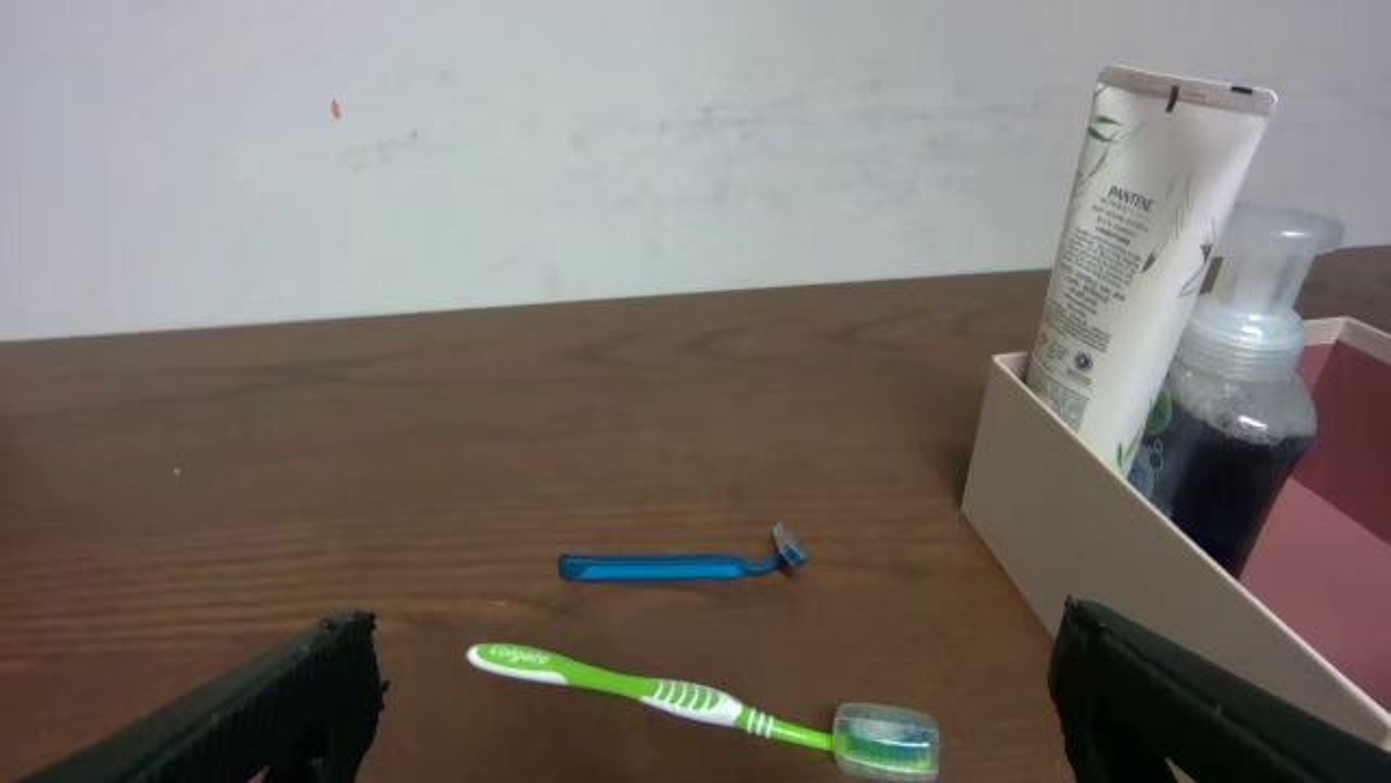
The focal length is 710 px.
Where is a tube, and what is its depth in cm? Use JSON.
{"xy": [1176, 129], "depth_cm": 23.5}
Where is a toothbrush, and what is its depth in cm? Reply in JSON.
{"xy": [881, 740], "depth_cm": 24.7}
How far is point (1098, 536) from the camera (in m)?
0.256
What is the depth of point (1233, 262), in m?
0.258
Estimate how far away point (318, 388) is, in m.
0.501
